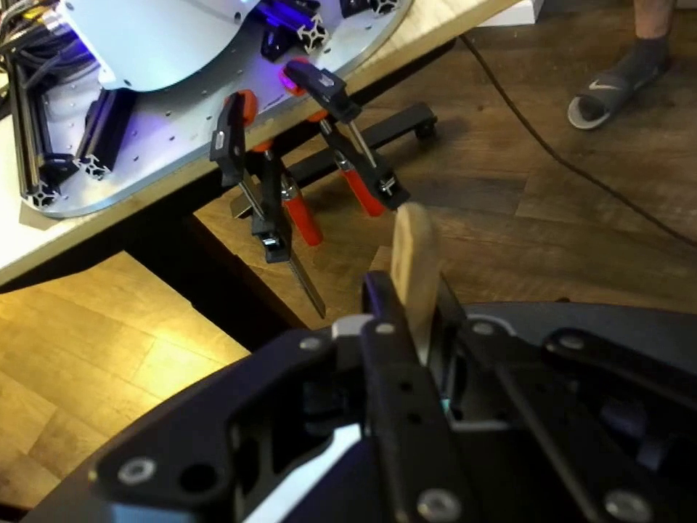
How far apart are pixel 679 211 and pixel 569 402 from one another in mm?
1345

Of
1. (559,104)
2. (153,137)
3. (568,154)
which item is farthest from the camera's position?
(559,104)

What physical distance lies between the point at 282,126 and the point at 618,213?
1064 mm

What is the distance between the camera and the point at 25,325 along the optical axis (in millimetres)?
1836

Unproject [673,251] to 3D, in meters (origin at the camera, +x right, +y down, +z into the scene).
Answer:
(0.692, -0.021, 1.191)

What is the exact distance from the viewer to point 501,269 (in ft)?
4.295

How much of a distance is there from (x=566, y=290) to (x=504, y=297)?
131mm

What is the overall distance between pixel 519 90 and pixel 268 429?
1.683 meters

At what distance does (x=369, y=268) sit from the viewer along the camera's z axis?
1452 millimetres

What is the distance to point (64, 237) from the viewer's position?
18.90 inches

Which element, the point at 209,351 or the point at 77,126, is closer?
the point at 77,126

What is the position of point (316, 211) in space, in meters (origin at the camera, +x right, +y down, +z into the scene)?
(-0.100, -0.156, 1.643)

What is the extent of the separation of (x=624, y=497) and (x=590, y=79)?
65.98 inches

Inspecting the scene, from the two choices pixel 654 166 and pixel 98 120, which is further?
pixel 654 166

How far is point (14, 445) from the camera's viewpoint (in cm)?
154.4

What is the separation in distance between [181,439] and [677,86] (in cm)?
165.5

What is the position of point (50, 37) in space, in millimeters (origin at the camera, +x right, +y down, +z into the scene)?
(-344, -259, 593)

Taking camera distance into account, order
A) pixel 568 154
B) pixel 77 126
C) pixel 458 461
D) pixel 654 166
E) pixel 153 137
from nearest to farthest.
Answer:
pixel 458 461, pixel 153 137, pixel 77 126, pixel 654 166, pixel 568 154

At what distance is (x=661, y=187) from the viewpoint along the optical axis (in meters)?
1.285

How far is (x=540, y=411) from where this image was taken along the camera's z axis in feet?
0.303

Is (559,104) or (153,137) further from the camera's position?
(559,104)

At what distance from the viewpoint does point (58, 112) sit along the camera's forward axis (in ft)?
1.937

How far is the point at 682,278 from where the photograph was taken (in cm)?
115.2
